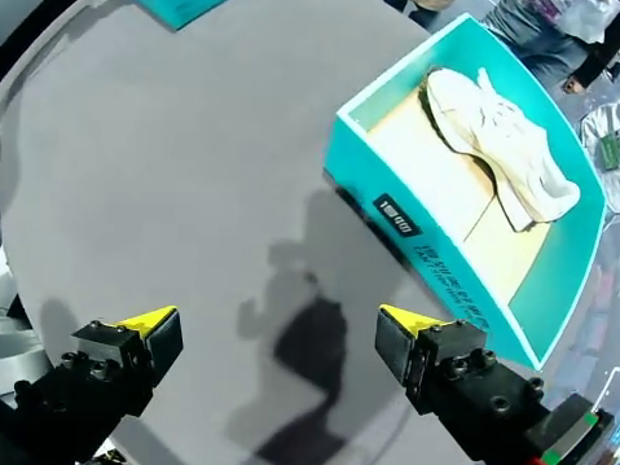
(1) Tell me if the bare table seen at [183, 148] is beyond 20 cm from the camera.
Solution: Yes.
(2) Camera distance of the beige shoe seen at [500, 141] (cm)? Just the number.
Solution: 28.0
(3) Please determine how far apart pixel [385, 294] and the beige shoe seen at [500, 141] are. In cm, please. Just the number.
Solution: 25.3
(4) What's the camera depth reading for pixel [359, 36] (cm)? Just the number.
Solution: 38.9
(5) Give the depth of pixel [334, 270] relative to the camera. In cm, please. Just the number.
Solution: 34.7
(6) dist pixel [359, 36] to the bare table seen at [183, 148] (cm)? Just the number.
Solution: 35.6
